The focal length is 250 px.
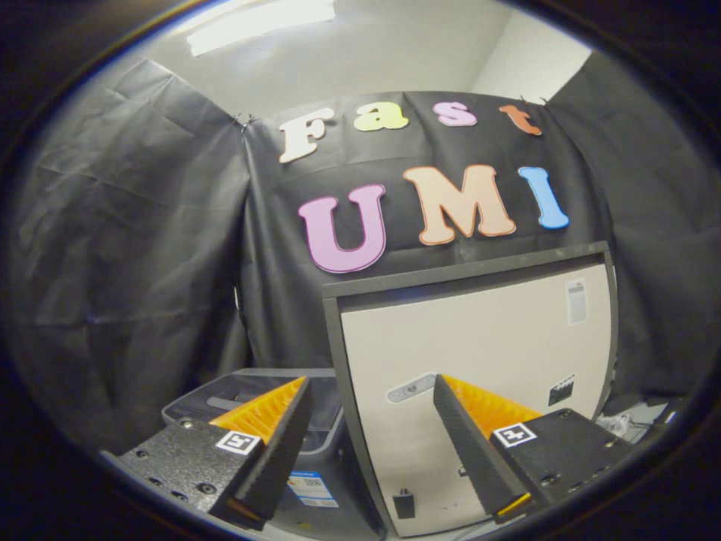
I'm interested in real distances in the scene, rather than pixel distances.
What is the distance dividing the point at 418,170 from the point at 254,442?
2.934 ft

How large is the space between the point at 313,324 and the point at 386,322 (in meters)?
0.578

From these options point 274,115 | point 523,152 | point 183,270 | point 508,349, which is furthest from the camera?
point 274,115

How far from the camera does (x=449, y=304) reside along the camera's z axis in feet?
0.767

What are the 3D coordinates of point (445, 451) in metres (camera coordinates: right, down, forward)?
(0.095, 0.241, 0.197)

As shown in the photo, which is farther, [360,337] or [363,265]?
[363,265]

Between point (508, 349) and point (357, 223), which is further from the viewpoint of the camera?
point (357, 223)

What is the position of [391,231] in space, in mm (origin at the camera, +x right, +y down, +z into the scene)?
(98, -142, 774)

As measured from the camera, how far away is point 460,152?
79.1 centimetres

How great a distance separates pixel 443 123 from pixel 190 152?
1.031 metres

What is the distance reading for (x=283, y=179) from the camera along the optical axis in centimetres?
89.7

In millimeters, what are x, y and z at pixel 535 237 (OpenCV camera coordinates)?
(597, -141, 689)

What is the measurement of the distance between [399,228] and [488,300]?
1.881ft

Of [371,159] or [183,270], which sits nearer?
[183,270]

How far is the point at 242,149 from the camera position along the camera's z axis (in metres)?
0.936

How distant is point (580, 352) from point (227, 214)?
3.306ft

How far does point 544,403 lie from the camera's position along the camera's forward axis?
0.192 m

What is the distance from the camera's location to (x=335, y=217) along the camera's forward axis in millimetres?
822

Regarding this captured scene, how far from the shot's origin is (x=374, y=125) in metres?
0.884

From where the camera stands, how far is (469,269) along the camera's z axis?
9.26 inches

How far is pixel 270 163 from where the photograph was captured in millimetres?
923

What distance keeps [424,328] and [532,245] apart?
70.7cm

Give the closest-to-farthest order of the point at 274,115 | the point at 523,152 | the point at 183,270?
1. the point at 183,270
2. the point at 523,152
3. the point at 274,115
